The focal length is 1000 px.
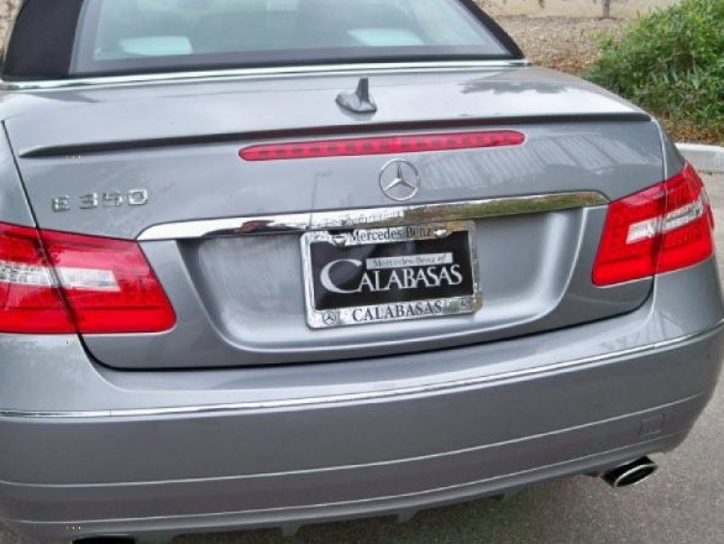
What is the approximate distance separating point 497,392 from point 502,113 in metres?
0.66

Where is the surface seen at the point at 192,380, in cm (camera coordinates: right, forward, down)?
(-36, 209, 23)

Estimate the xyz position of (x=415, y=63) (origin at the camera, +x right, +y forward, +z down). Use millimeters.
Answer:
(161, 3026, -628)

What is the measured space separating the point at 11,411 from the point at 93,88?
1026 millimetres

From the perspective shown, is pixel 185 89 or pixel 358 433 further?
pixel 185 89

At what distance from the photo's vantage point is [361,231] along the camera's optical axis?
85.2 inches

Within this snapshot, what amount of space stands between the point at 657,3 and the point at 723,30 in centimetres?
453

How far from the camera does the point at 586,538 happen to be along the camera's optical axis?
298 cm

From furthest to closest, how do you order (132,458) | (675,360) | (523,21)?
(523,21), (675,360), (132,458)

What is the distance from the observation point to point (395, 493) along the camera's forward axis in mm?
2237

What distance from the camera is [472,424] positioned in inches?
87.1

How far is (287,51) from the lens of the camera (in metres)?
3.03

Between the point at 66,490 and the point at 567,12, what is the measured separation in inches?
488

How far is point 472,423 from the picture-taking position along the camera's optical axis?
2211 mm

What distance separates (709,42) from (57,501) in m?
7.83

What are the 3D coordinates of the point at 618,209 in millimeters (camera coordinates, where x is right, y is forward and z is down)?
(606, 2397, -148)

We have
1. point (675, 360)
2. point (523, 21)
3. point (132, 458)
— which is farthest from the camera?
point (523, 21)

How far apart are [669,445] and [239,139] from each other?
4.38 ft

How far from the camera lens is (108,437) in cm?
204

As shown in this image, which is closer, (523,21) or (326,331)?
(326,331)

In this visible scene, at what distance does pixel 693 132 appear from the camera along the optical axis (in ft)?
27.0

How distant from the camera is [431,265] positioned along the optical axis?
7.31ft

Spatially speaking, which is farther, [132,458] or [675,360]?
[675,360]
